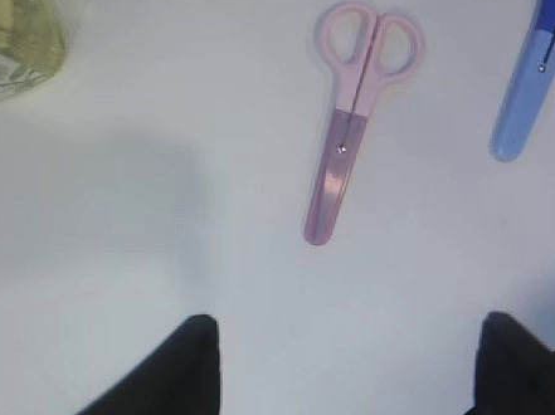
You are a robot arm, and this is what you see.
### If you index the photo as a matrix with rows counted from the top, does the pink scissors at 349,126 sit in an earlier row than the blue scissors at 549,49? Answer in JSON.
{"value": "no"}

### Tearing strips off a print of this image starting at its bottom, which of the pink scissors at 349,126 or the blue scissors at 549,49 is torn away first? Answer in JSON.
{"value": "the pink scissors"}

### So that the arms' paths don't cross, which object should the left-hand arm in the image handle, the blue scissors at 549,49 or the pink scissors at 349,126? Answer in JSON.
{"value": "the pink scissors"}

### If a robot told to pick up whichever of the blue scissors at 549,49 or the pink scissors at 349,126 is on the right grabbed the wrong one, which did it grab? Answer in JSON.
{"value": "the pink scissors"}

